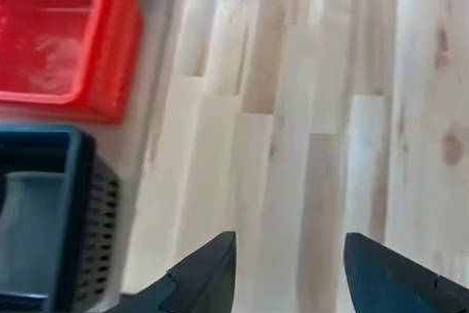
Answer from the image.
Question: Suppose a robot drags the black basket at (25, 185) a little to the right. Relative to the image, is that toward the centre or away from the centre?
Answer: toward the centre

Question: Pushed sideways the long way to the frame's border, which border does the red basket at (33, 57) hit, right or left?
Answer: right

